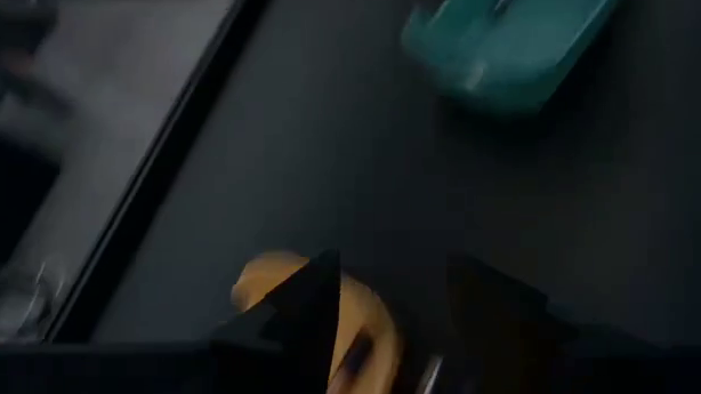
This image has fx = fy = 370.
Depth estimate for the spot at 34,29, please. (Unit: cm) The camera is 279.1 cm from the spot at 34,29.
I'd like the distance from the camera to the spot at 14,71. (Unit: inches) Maybe 82.4 in.
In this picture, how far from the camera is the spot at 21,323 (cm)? Roughly 157.2 cm.
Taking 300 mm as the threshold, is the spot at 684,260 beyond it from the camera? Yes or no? no
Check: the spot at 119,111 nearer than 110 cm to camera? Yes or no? no
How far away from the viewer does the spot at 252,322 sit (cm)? Roughly 6.4 cm.
